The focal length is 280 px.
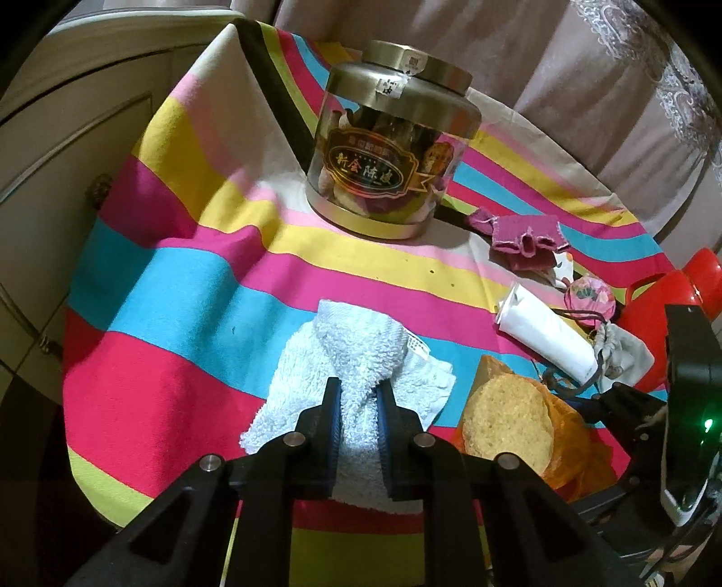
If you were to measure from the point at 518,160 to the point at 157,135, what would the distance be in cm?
57.8

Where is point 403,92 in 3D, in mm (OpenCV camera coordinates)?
(31, -143, 138)

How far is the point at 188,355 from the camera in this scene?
0.360ft

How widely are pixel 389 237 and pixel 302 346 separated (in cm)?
15.0

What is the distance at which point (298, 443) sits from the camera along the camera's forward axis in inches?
2.87

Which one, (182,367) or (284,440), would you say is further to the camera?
(182,367)

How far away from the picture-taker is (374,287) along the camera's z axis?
20.5cm

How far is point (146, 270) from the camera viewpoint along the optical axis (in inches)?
5.01

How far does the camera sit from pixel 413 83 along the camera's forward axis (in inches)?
5.35

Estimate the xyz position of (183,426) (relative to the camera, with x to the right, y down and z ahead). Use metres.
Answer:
(-0.073, 0.049, 0.094)

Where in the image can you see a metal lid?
(412,66)

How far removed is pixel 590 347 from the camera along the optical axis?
195mm

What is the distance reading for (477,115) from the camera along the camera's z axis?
0.166 meters

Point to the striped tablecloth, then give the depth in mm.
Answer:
[180,294], 123 mm

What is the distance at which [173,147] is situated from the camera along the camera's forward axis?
0.125 metres

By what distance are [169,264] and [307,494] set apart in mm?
138

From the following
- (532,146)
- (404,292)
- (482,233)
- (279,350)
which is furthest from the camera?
(532,146)

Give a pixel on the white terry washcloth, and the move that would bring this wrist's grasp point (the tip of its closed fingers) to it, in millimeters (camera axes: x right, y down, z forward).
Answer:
[356, 361], offset (0, -15, -24)

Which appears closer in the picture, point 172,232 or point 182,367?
point 182,367
